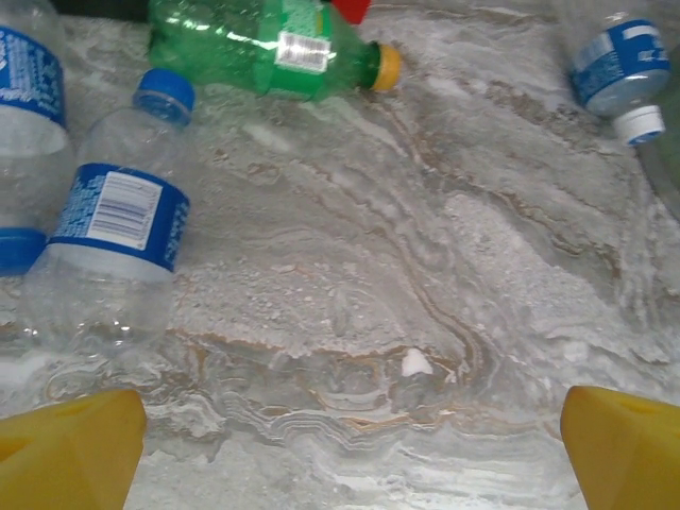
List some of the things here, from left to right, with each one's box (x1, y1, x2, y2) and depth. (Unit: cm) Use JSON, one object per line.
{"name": "clear plastic bottle", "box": [0, 0, 73, 276], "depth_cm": 22.7}
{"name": "clear plastic bottle", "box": [18, 69, 194, 356], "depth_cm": 18.0}
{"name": "green plastic bottle", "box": [149, 0, 401, 100], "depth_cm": 24.2}
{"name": "clear plastic bottle", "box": [552, 0, 670, 146], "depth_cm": 32.8}

